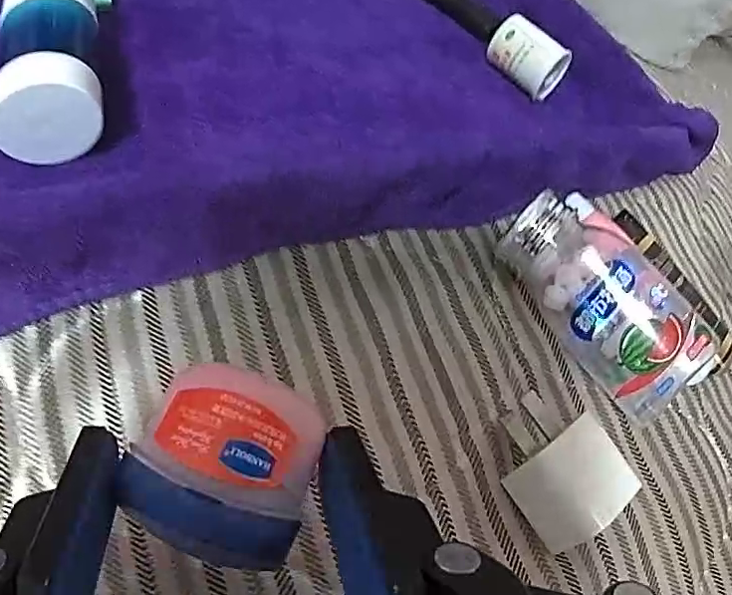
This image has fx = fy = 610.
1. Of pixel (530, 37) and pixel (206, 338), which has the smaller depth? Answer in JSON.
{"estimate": "pixel (206, 338)"}
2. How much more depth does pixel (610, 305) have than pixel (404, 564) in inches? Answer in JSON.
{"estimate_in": 4.2}
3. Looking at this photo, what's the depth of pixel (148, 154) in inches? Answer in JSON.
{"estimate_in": 7.3}
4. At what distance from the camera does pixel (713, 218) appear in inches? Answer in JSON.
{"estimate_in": 11.4}
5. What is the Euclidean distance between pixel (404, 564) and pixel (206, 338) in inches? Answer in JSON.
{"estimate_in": 4.1}
